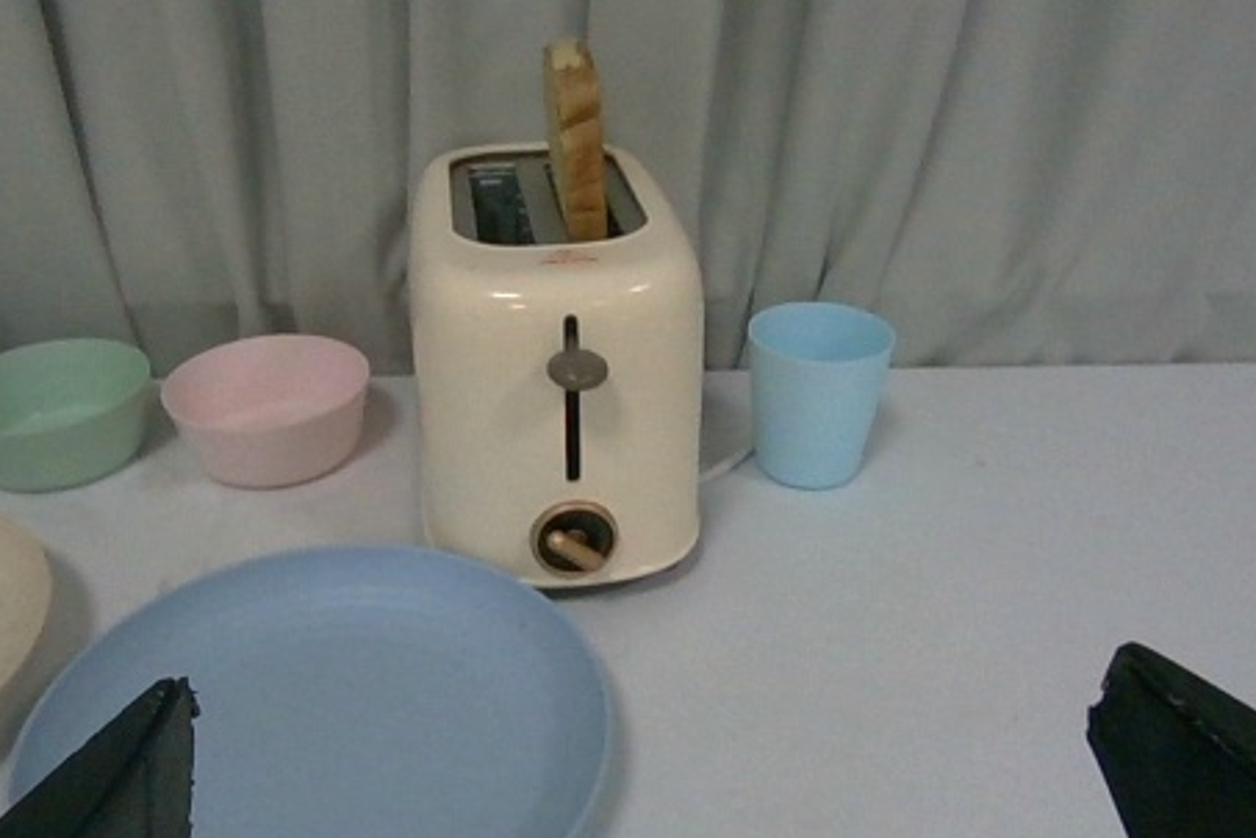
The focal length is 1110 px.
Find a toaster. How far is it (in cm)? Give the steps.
Pixel: (555, 348)
Endpoints: (416, 372), (701, 357)
Span in pixels = sqrt((701 - 416)**2 + (372 - 357)**2) = 285 px
True span ~ 12.5 cm
Distance = focal length * true span / span in pixels = 1110 * 12.5 / 285 = 48.7 cm
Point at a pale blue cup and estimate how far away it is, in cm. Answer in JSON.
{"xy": [827, 389], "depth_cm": 56.2}
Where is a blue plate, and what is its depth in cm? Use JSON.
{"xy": [408, 717], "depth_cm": 45.5}
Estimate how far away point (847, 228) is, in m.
0.656
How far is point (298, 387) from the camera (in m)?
0.676
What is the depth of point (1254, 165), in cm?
63.4
